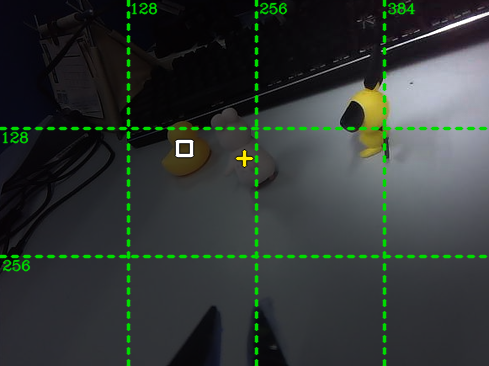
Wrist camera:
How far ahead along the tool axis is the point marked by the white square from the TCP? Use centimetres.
26.4 cm.

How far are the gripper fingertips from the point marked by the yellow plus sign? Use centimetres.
21.6 cm.

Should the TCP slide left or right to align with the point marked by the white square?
Left.

